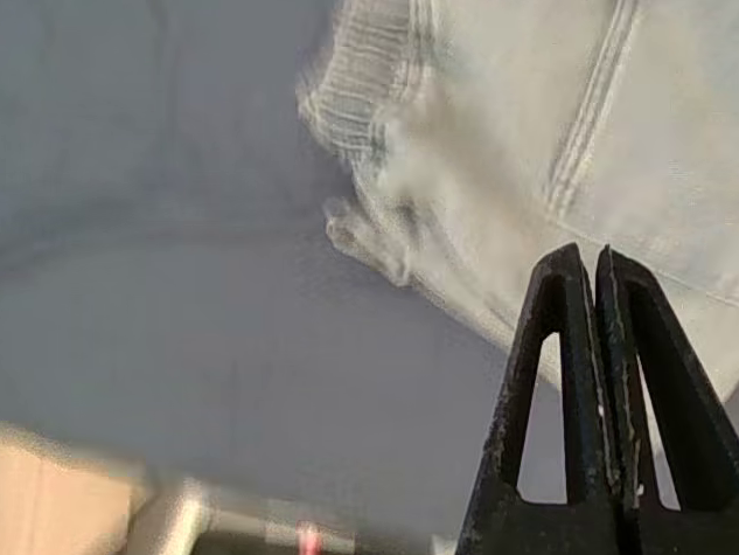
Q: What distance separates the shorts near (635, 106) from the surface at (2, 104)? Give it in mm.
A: 403 millimetres
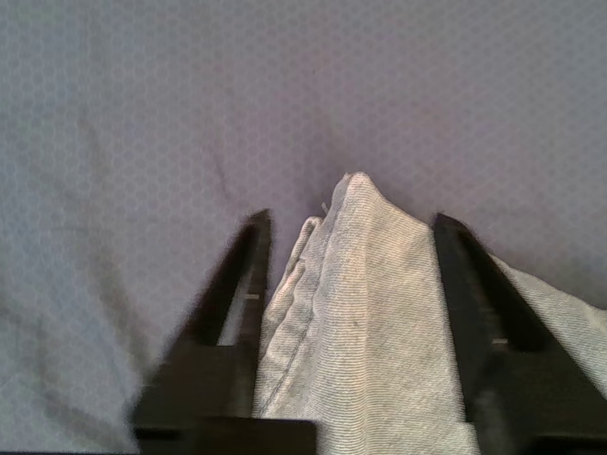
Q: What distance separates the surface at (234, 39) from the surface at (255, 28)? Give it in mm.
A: 14 millimetres
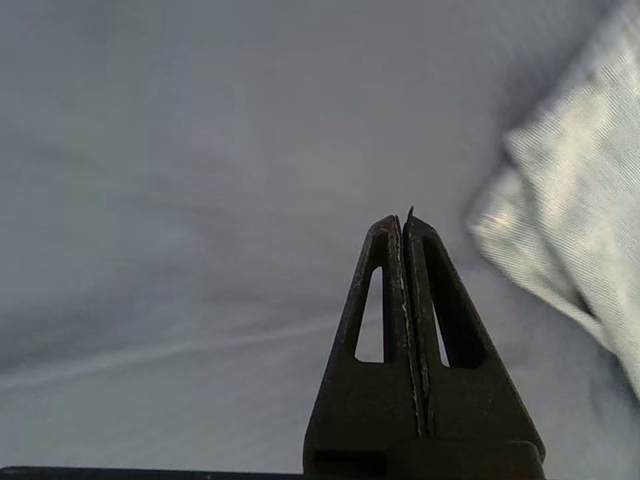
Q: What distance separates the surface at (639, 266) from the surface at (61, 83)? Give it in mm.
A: 269 millimetres
